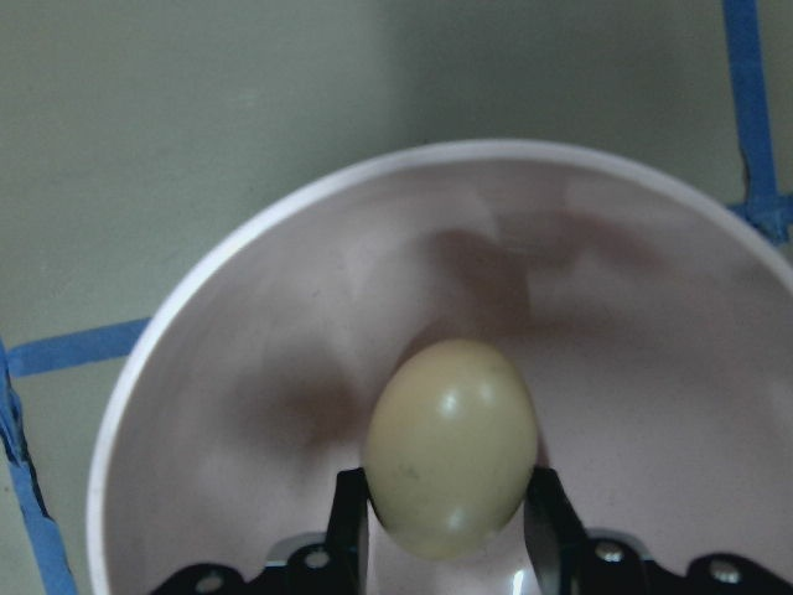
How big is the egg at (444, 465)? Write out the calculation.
True size ≈ 5.4 cm
Opposite edges: (413, 553), (487, 345)
Size in pixels = √((487 − 413)² + (553 − 345)²) = 221 px
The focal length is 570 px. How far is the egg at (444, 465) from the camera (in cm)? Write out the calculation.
Depth = focal length × true size ÷ size in pixels = 570 × 5.4 ÷ 221 = 13.9 cm
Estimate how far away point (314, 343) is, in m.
0.16
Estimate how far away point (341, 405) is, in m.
0.17
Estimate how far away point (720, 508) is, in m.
0.14
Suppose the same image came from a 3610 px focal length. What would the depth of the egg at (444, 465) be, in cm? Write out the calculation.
Depth = focal length × true size ÷ size in pixels = 3610 × 5.4 ÷ 221 = 88.2 cm
